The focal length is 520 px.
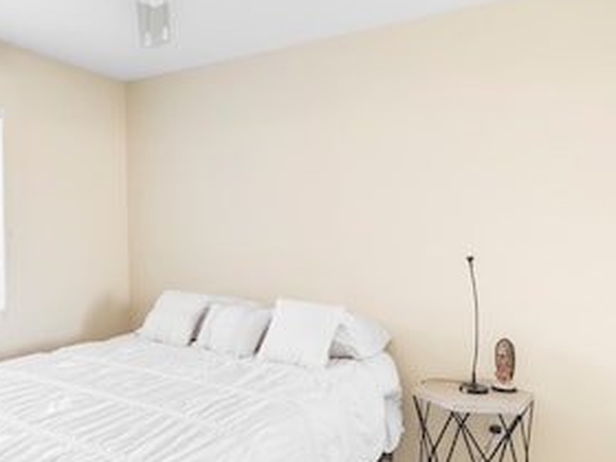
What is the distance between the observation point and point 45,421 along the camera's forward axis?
1727mm

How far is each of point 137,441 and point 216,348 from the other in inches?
49.5

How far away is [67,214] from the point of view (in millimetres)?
3308

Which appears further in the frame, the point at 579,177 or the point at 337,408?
the point at 579,177

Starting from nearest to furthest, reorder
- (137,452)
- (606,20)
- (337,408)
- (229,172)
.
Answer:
(137,452) → (337,408) → (606,20) → (229,172)

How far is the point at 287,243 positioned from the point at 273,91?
961mm

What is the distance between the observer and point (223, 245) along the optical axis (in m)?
3.48

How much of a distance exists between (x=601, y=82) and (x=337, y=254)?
4.95 feet

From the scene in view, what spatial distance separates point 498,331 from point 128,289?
2.53 metres

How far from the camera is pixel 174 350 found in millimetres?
2867

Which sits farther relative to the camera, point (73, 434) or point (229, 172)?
point (229, 172)

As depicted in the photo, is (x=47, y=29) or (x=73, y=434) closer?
(x=73, y=434)

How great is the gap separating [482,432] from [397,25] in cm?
219

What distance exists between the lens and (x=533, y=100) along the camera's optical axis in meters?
2.73

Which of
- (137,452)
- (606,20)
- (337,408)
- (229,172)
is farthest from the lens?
(229,172)

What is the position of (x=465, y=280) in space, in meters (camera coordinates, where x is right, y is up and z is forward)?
(0.77, -0.26, 2.87)

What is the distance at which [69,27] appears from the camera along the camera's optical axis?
8.94ft

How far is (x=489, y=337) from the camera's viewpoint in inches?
111

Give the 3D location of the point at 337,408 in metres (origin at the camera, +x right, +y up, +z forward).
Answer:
(0.10, -0.74, 2.22)

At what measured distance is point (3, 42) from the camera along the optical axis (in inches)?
113

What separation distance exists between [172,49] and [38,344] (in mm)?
2043

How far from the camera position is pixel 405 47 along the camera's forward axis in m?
2.98

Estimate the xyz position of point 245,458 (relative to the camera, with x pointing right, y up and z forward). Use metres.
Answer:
(-0.22, -0.72, 1.64)
